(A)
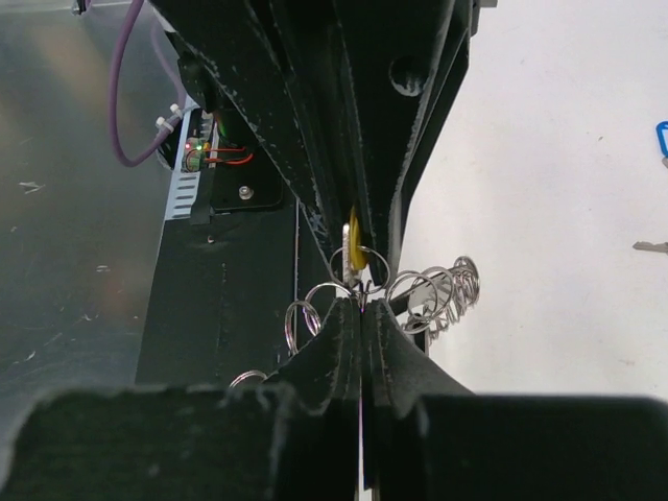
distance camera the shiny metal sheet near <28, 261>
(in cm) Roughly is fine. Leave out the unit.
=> 44
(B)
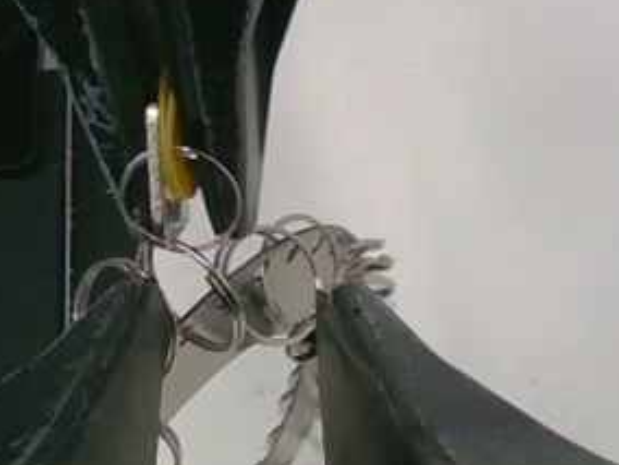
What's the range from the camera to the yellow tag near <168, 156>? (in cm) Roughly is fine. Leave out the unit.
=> 14
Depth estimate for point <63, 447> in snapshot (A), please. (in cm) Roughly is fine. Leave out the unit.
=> 3
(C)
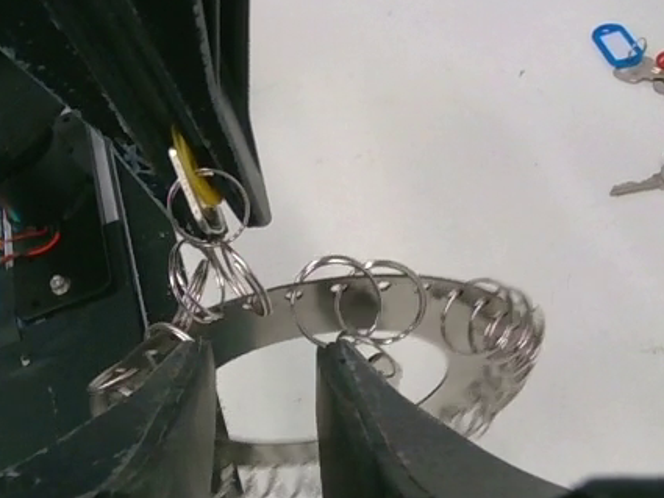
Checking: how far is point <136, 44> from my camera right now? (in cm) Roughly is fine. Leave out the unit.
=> 13
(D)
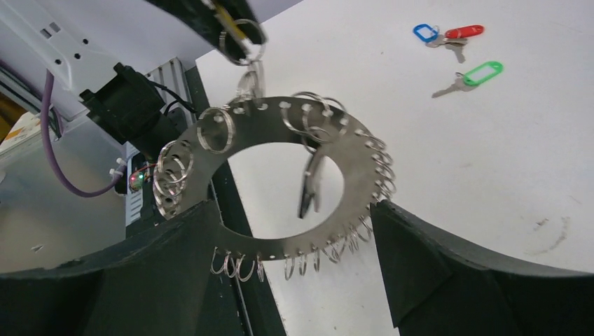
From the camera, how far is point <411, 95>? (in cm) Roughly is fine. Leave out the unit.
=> 38
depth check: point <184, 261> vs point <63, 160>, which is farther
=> point <63, 160>
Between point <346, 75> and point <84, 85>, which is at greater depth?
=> point <346, 75>
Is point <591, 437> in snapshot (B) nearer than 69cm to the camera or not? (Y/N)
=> Y
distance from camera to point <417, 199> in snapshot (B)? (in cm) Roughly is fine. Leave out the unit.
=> 42
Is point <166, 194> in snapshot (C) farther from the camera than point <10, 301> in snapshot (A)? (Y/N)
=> N
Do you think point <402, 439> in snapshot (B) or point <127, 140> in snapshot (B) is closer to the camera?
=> point <402, 439> in snapshot (B)
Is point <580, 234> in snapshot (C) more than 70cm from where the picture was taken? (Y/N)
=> N
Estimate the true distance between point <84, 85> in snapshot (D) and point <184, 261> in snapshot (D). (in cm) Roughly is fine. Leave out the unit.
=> 35
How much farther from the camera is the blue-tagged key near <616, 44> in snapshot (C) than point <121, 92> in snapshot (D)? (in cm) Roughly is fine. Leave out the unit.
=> 12
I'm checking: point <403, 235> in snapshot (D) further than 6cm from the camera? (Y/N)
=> Y
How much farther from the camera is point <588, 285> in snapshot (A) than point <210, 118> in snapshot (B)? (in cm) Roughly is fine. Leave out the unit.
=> 23
